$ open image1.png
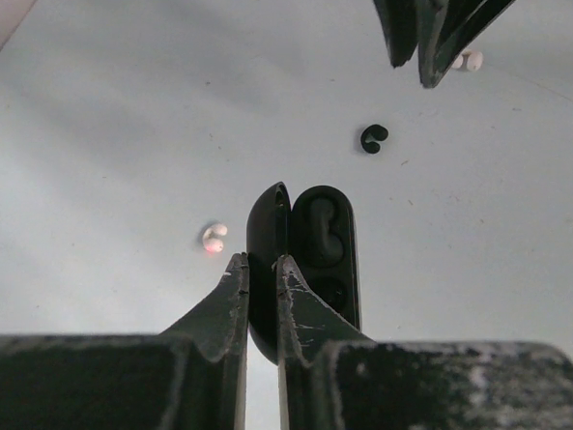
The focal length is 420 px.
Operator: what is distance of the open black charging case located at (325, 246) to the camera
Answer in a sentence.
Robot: I'd estimate 154 millimeters.
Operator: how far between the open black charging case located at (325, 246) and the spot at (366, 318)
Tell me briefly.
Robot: 235 millimeters
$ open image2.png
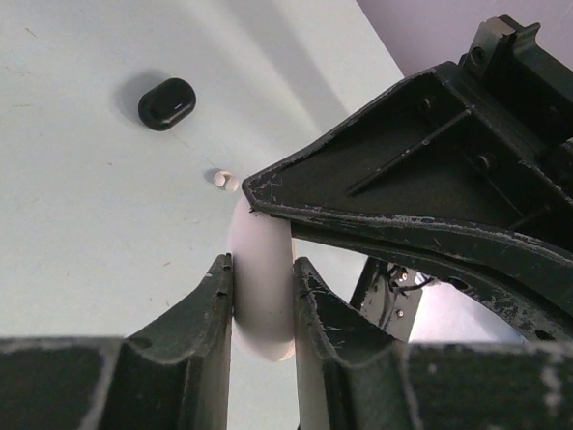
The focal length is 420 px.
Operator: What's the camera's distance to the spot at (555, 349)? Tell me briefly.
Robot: 35 millimeters.
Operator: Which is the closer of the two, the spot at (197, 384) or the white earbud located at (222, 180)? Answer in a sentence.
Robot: The spot at (197, 384) is closer to the camera.
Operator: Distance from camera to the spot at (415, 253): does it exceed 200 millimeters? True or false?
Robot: False
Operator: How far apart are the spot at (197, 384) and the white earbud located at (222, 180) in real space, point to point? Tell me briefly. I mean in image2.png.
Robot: About 390 millimeters apart.
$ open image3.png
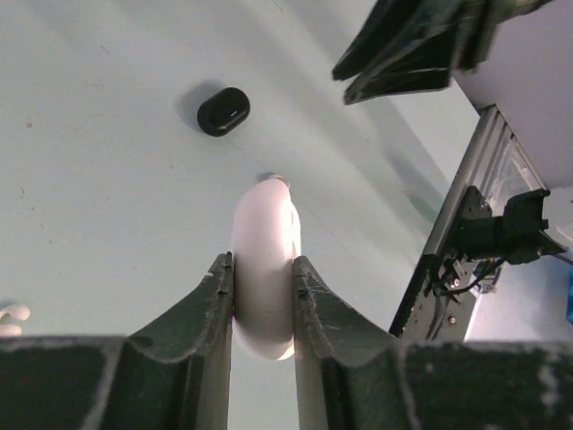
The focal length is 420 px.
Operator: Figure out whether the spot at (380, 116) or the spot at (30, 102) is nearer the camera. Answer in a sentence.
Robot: It's the spot at (30, 102).
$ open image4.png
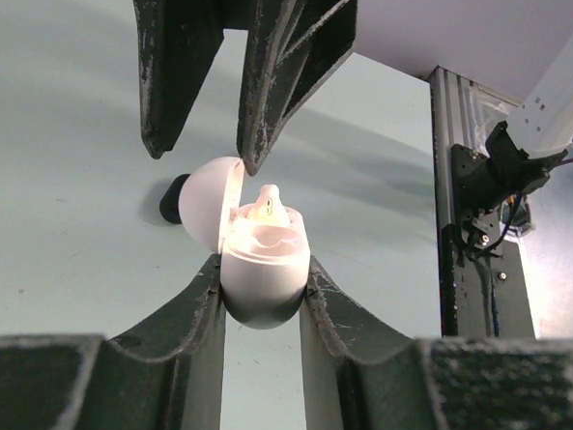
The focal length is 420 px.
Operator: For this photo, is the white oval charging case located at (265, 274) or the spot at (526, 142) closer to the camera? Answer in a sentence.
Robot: The white oval charging case located at (265, 274) is closer.
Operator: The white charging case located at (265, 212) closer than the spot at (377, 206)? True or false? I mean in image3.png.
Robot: True
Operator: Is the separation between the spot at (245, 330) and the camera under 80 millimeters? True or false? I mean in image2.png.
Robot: False
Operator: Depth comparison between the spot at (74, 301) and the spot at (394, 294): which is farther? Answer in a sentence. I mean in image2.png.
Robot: I think the spot at (394, 294).
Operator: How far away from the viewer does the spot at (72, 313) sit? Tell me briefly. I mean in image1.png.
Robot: Estimated at 405 millimeters.
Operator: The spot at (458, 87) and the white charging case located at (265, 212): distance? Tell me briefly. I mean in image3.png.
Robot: 727 millimeters or so.
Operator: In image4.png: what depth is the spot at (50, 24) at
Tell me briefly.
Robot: Somewhere near 558 millimeters.
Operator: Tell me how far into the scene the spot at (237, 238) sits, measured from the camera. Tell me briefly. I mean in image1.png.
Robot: Estimated at 396 millimeters.
